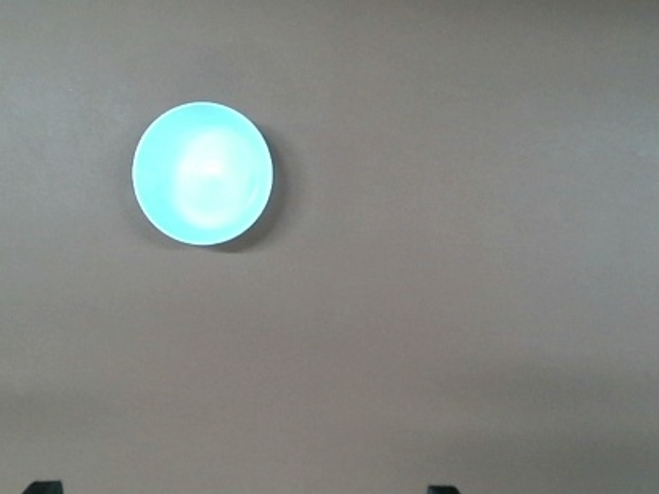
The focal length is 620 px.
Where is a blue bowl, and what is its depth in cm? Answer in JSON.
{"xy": [200, 162], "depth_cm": 55.8}
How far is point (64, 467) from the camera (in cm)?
59.0
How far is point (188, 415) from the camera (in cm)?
58.0
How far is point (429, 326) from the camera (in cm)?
56.1
